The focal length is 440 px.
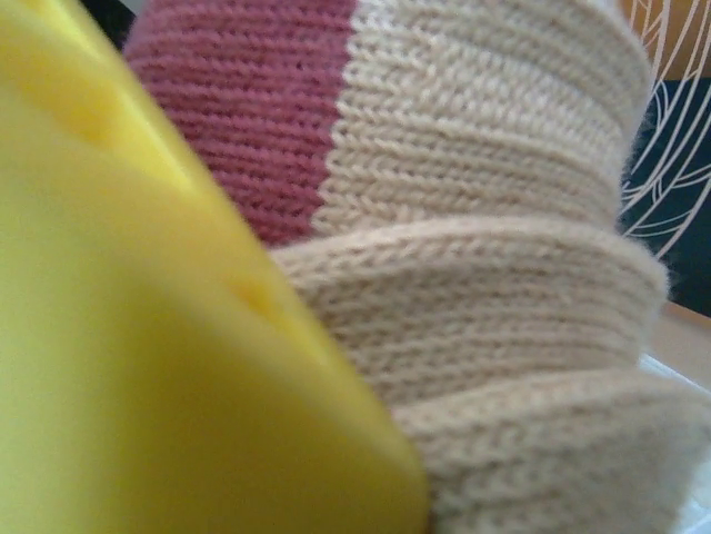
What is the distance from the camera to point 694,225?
39.3cm

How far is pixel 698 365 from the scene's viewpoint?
42.5 centimetres

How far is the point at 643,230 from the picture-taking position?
0.43 metres

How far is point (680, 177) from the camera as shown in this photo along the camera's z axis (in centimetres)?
39.0

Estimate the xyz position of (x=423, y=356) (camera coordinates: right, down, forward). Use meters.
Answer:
(0.010, 0.012, 0.061)

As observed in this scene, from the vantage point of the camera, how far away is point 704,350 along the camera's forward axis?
1.368 feet

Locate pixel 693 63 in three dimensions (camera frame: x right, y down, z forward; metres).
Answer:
(0.279, -0.171, 0.358)

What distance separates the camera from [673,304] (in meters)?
0.43

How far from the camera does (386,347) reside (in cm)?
6.1

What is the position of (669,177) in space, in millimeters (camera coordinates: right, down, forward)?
(288, -86, 397)

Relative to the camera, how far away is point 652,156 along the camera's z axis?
1.321 feet

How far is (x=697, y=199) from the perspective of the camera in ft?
1.26
